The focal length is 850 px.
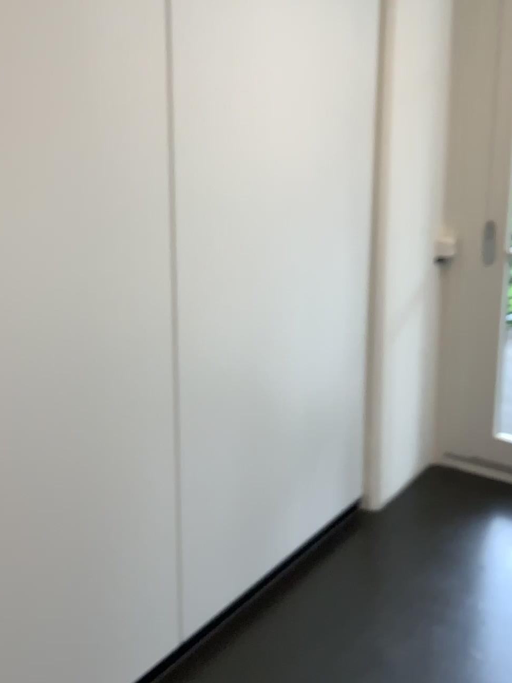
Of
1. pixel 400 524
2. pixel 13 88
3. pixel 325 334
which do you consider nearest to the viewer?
pixel 13 88

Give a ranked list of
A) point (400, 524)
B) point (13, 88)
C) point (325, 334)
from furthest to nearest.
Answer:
1. point (400, 524)
2. point (325, 334)
3. point (13, 88)

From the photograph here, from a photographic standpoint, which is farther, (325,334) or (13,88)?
(325,334)

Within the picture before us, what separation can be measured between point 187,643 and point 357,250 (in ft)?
4.63

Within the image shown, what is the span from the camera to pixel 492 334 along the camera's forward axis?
3.54 metres

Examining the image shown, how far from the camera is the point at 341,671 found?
8.16 feet

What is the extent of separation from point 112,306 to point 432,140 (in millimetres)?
1846

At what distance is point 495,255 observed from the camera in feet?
11.3

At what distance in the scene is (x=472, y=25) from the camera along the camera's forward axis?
324cm

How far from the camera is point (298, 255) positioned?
8.88 ft

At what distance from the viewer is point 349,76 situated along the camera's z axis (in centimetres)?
280

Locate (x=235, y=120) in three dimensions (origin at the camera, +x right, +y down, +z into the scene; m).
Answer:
(-0.06, -0.61, 2.31)

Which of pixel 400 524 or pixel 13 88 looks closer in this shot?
pixel 13 88

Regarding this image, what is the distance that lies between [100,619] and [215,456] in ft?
1.82

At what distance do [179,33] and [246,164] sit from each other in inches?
17.9

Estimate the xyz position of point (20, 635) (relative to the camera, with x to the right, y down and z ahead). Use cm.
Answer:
(-53, 66, 196)

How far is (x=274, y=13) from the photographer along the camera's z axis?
93.6 inches

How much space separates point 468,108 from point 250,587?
1967mm

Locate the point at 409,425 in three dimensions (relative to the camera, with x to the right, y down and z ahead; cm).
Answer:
(62, 34, 357)

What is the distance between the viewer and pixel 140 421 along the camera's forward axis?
219cm

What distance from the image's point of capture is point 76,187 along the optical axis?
6.07ft

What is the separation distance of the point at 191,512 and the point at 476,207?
175cm
